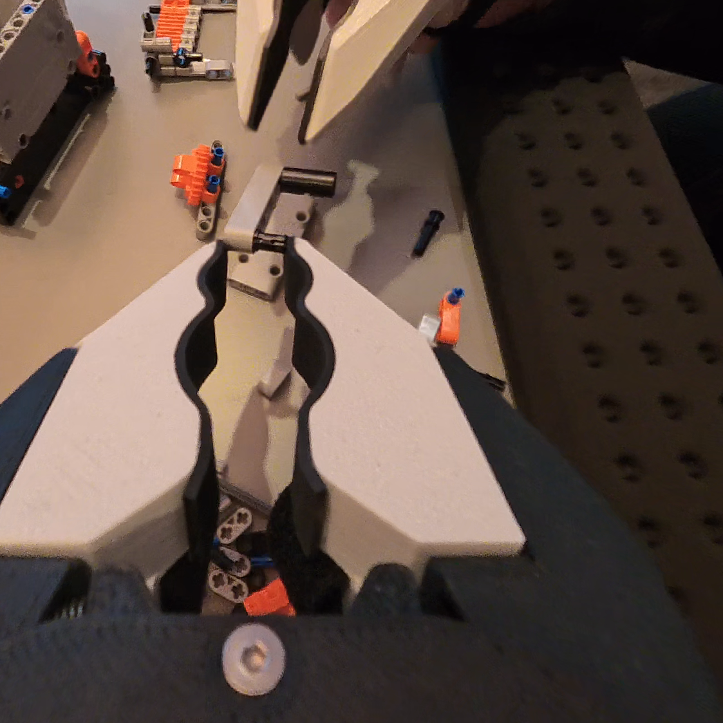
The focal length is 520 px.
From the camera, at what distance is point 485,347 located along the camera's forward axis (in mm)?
248

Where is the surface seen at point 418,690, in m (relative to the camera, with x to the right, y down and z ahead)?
(0.004, 0.029, 0.053)

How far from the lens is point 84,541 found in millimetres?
61

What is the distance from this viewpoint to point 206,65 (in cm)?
26.0

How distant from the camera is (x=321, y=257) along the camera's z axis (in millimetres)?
120

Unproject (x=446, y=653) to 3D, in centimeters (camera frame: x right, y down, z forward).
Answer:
(0.7, 2.7, 5.6)

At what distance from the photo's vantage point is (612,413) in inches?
8.94

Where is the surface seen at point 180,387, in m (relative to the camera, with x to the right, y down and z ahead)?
(-0.030, 0.004, 0.082)

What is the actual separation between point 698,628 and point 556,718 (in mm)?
186

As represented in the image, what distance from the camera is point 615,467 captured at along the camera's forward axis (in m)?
0.220

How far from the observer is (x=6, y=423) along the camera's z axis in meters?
0.071

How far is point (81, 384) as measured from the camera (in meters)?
0.079

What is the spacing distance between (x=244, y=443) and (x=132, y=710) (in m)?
0.172

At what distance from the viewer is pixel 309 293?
10.8 centimetres

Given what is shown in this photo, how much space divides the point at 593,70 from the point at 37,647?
1.097ft
